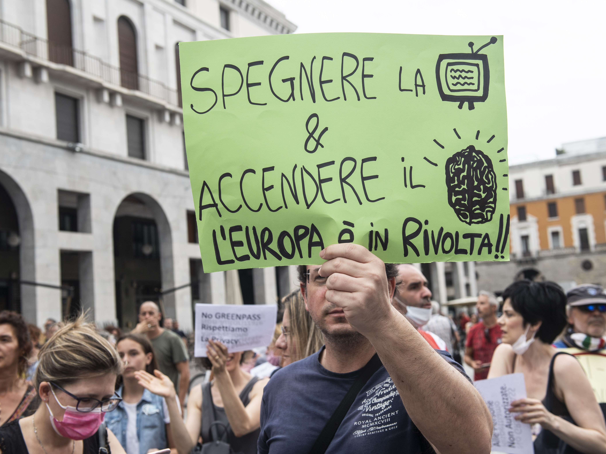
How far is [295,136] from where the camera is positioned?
1.72m

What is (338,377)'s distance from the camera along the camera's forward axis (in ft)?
6.01

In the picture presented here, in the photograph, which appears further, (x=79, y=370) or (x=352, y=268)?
(x=79, y=370)

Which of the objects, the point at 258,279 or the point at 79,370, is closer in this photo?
the point at 79,370

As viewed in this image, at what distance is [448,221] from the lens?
5.54 feet

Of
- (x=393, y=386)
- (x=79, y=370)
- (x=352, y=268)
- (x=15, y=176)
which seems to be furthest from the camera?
(x=15, y=176)

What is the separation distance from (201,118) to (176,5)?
23.6 m

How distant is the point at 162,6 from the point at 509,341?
22.6 metres

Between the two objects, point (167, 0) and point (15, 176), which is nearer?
point (15, 176)

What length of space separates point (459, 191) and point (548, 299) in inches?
77.4

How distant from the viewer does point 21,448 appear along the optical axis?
7.95 feet

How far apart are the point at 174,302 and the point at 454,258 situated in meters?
20.3

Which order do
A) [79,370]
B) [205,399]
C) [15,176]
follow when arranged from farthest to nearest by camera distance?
[15,176], [205,399], [79,370]

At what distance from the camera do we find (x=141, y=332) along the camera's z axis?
20.3 feet

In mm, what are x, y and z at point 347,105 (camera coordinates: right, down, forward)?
(147, -398, 1756)

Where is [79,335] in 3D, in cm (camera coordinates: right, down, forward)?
(-111, 54, 270)

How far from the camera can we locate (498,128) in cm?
174

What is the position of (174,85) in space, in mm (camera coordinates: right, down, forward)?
(-5421, -6002, 22871)

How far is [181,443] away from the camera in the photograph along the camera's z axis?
3.73m

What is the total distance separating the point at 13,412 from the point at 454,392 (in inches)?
131

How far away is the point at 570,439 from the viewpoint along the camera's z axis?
2736mm

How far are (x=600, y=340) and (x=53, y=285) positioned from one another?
51.5ft

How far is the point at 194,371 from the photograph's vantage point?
1969 cm
